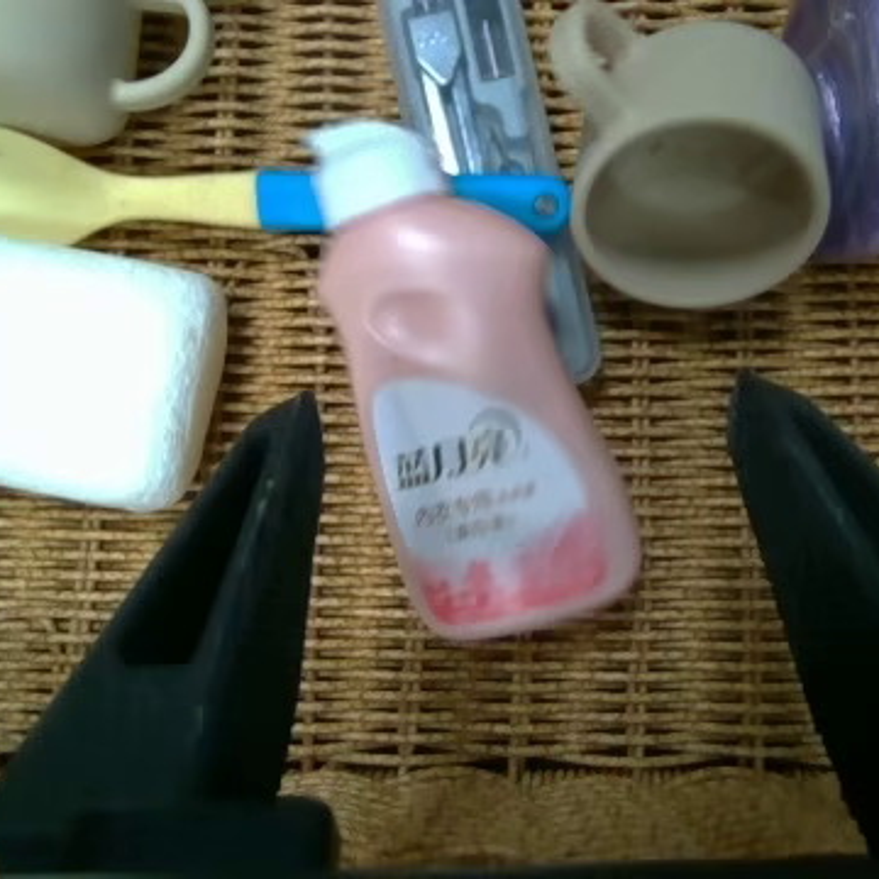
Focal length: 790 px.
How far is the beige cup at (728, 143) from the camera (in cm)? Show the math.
Actual span ≈ 5.0 cm
Endpoints: (576, 163), (821, 132)
Apparent span = √((821 − 576)² + (163 − 132)²) = 247 px
Depth = focal length × actual span / apparent span = 790 × 5.0 / 247 = 16.0 cm
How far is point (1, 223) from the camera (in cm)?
19.8
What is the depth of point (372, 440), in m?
0.171
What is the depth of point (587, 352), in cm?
20.4
